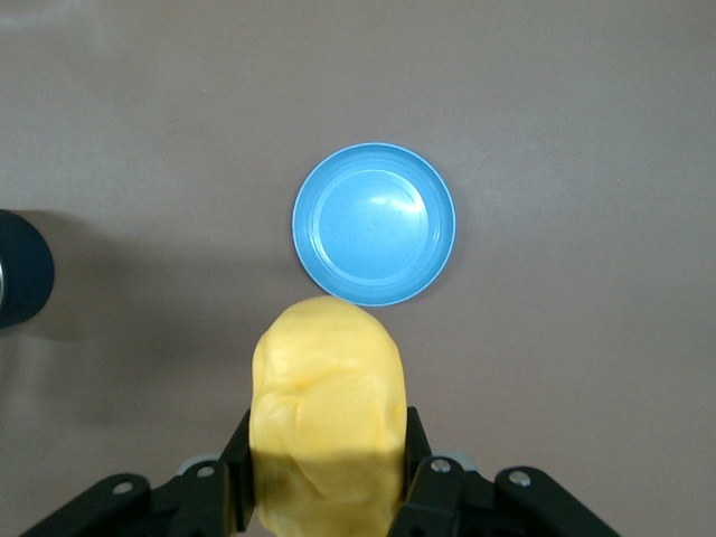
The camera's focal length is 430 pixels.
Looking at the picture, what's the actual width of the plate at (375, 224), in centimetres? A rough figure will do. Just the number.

20

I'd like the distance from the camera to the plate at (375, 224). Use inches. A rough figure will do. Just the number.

21

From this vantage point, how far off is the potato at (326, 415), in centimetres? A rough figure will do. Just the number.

12

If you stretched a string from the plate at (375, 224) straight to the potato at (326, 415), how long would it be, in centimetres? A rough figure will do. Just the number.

44

